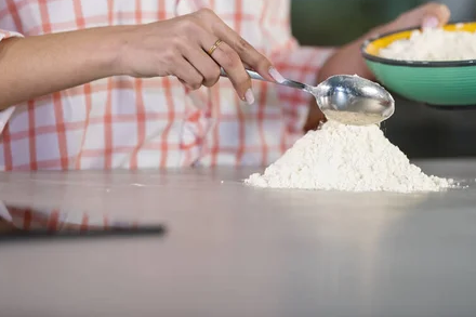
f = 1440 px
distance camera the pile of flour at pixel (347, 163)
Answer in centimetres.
116.5 centimetres
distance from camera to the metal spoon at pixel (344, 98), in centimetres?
124.3 centimetres
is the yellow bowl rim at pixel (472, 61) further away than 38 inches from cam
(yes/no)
yes
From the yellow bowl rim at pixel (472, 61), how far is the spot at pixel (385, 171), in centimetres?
17.7 centimetres
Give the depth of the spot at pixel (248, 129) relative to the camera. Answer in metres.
1.534 metres
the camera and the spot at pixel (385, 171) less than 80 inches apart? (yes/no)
yes
